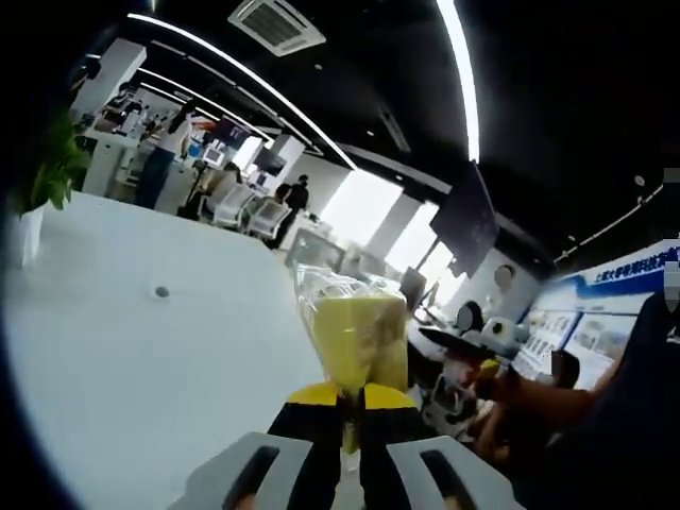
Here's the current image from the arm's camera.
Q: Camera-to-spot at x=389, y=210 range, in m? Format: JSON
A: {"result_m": 4.11}
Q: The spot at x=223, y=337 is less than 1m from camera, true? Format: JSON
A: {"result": true}
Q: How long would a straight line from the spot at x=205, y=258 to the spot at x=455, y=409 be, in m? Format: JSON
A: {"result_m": 1.62}
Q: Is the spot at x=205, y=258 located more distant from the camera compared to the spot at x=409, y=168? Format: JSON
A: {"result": false}
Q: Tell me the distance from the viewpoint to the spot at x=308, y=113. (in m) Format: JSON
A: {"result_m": 3.37}
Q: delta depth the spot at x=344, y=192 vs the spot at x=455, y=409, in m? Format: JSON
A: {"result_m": 3.33}
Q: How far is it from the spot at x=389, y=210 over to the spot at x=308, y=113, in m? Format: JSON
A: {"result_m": 2.48}
